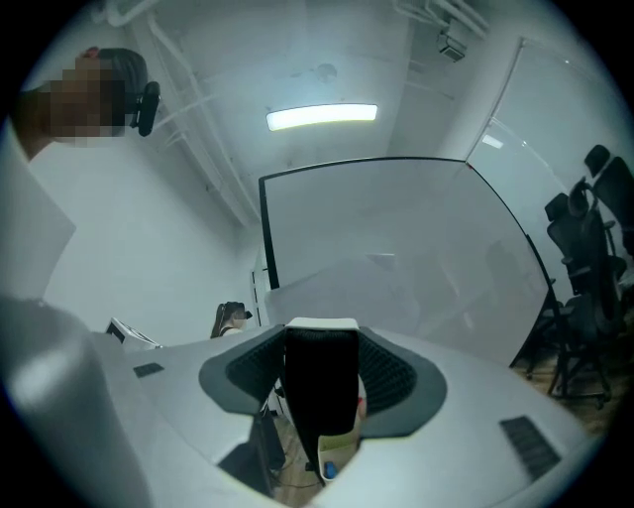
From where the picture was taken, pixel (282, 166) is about 2.32 meters away.
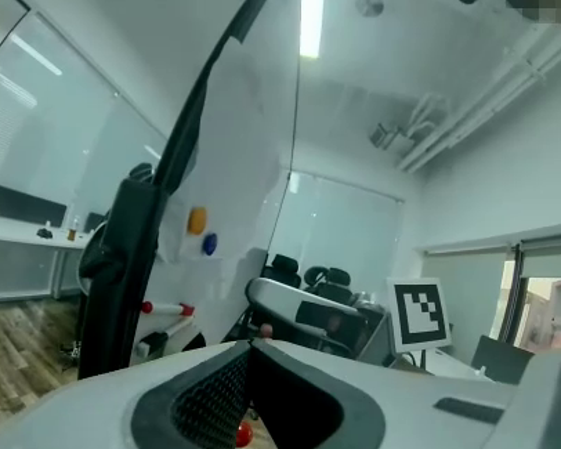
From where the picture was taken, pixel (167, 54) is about 2.05 meters away.
